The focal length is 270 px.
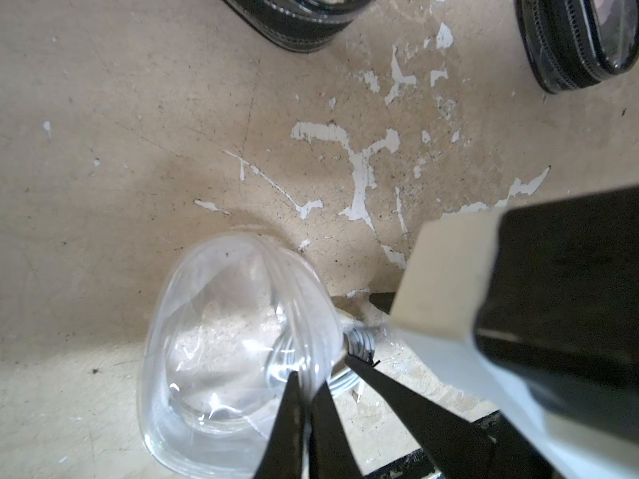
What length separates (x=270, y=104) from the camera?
0.452ft

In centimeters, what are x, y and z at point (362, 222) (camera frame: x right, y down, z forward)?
(2.7, -1.0, 17.0)

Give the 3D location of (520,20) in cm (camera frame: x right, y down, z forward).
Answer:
(14.6, -15.0, 20.3)

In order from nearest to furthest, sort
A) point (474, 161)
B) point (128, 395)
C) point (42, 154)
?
point (42, 154), point (128, 395), point (474, 161)

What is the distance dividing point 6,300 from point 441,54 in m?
0.260

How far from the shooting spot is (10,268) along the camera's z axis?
0.339 ft

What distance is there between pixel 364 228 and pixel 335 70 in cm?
8.7

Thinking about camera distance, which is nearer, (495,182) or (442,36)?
(442,36)

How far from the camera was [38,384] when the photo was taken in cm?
11.2

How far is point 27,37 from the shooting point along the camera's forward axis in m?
0.097

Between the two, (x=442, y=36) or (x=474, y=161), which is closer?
(x=442, y=36)

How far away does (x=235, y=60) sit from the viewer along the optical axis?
12.8cm

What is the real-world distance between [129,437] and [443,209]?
0.225 metres

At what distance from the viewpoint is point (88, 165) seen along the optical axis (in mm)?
110

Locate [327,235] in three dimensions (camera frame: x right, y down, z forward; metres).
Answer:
(0.004, -0.002, 0.161)

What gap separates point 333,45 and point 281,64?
0.033 meters

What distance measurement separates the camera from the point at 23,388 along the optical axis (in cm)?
11.0

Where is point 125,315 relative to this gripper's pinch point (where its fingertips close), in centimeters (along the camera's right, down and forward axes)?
(-8.7, -1.6, 2.7)

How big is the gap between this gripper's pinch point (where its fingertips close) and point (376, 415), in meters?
0.129

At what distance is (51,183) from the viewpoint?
10.6 cm

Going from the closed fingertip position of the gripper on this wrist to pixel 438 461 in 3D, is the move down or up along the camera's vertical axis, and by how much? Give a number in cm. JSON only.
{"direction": "down", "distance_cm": 2.7}

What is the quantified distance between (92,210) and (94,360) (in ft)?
0.214

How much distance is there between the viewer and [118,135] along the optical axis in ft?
0.371

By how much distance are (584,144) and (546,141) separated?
5.5 centimetres

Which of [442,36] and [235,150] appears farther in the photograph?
[442,36]

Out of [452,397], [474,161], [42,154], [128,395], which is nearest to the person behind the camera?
[42,154]

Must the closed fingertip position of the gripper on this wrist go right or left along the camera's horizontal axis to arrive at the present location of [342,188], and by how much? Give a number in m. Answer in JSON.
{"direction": "right", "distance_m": 0.019}
